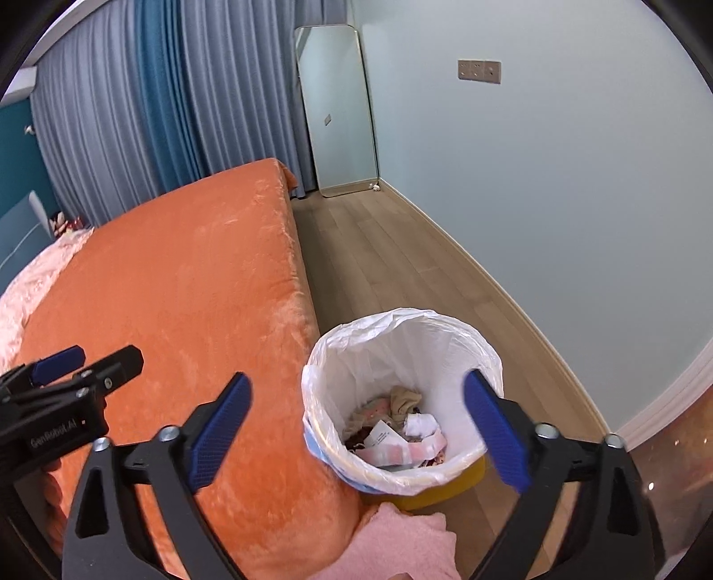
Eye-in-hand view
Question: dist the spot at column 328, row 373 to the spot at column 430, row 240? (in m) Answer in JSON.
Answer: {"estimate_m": 1.293}

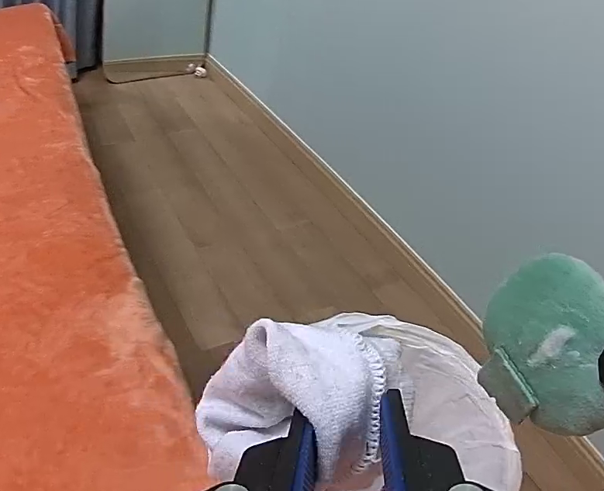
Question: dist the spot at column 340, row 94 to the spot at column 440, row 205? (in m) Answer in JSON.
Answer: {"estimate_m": 0.480}

